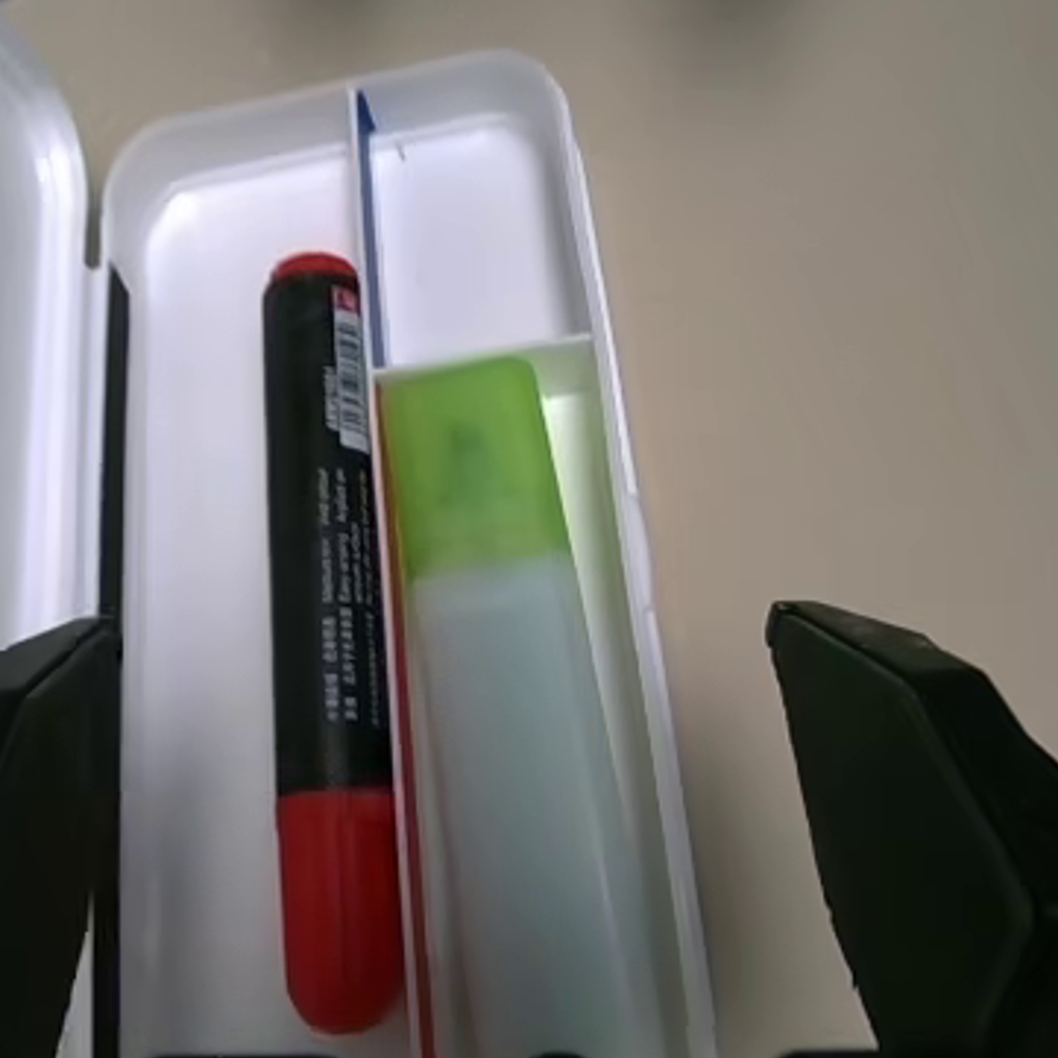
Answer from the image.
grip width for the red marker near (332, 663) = 16 mm.
